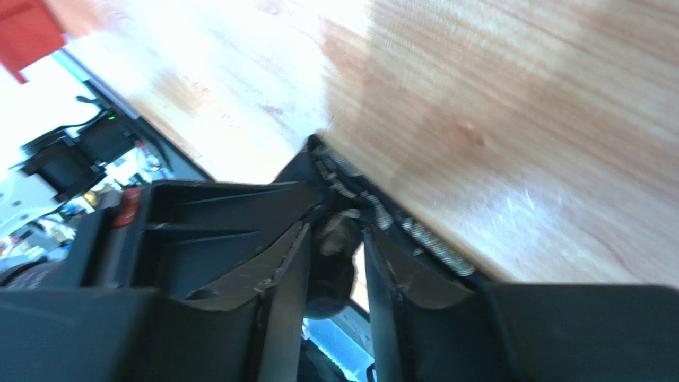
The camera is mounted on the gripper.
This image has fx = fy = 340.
Is the spot at pixel (x=125, y=358) less than 1 cm out from the lens?
A) No
B) Yes
Answer:
A) No
Give me the depth of the spot at pixel (x=103, y=242).
A) 42.3 cm
B) 73.0 cm
C) 14.2 cm
D) 24.5 cm
Answer:
C) 14.2 cm
Estimate depth: the spot at pixel (x=678, y=191).
A) 5.1 cm
B) 7.5 cm
Answer:
B) 7.5 cm
